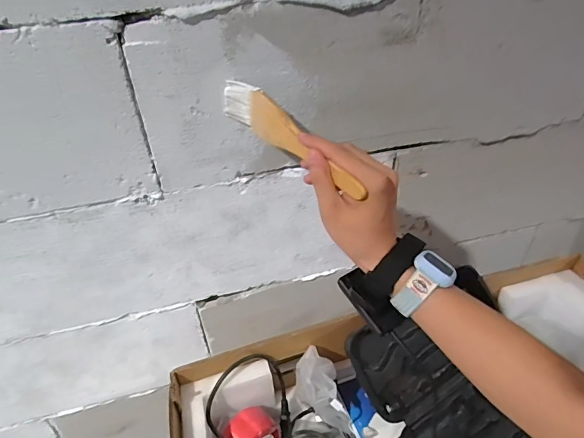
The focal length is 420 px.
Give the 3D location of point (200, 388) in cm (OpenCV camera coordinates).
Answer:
(-13.1, 24.1, 59.8)

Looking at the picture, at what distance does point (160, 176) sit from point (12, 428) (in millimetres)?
516

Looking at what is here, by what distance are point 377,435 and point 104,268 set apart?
0.44 meters

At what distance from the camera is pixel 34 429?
2.236 ft

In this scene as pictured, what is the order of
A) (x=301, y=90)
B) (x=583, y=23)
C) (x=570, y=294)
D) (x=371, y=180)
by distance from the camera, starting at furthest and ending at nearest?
(x=570, y=294), (x=583, y=23), (x=301, y=90), (x=371, y=180)

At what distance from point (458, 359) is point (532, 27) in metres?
0.41

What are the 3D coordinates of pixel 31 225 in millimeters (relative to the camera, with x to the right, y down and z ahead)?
(-300, 7, 478)

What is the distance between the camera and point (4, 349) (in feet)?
1.86

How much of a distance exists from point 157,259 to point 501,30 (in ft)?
1.69

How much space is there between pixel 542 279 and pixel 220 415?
1.979ft

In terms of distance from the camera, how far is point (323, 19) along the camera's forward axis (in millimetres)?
443

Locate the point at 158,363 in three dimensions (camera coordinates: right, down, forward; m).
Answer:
(-0.217, 0.234, 0.680)

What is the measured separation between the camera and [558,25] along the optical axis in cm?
52.9

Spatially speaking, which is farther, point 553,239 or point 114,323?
point 553,239

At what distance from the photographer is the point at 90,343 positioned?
619 millimetres

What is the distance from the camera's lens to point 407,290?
0.38 metres

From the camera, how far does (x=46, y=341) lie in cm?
59.6

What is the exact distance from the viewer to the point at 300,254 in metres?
0.64

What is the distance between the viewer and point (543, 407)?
0.32 metres

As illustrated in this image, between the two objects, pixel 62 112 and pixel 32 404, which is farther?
pixel 32 404

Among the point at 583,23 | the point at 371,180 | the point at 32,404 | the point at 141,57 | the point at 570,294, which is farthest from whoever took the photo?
the point at 570,294

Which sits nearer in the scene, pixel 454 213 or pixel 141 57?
pixel 141 57

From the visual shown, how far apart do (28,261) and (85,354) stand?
0.665 feet
